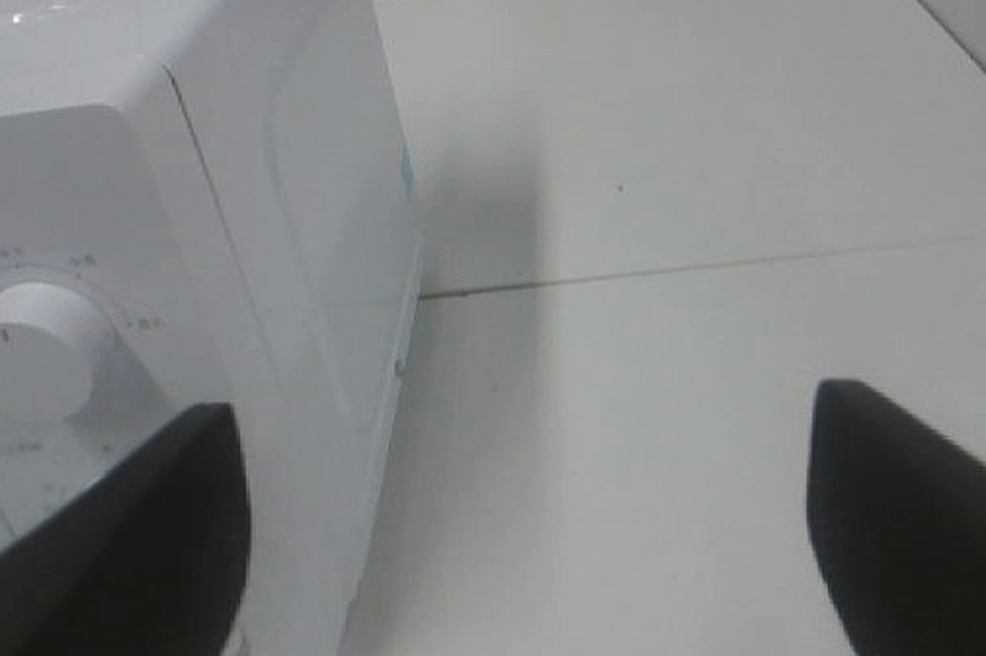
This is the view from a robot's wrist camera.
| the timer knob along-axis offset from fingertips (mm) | 139 |
